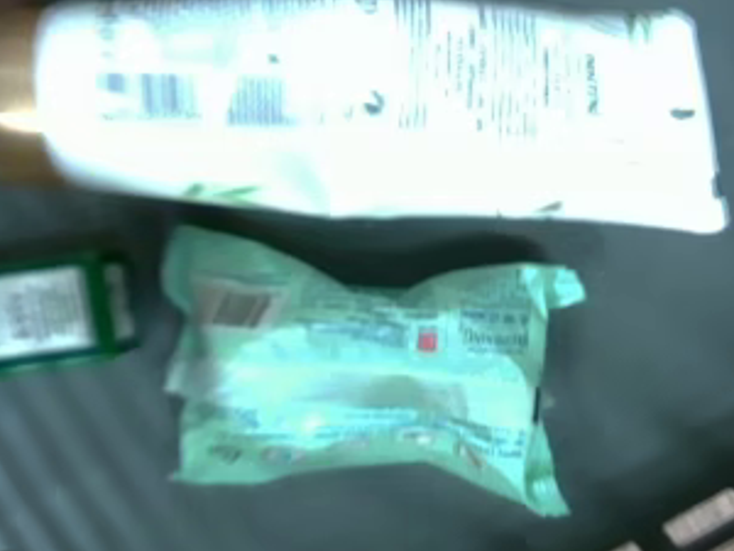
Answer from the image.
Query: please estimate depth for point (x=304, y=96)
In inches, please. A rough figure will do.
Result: I'd estimate 8 inches.
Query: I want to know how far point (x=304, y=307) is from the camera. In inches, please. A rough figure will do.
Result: Approximately 9 inches.
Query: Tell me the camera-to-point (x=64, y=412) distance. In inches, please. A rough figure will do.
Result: Estimated at 10 inches.
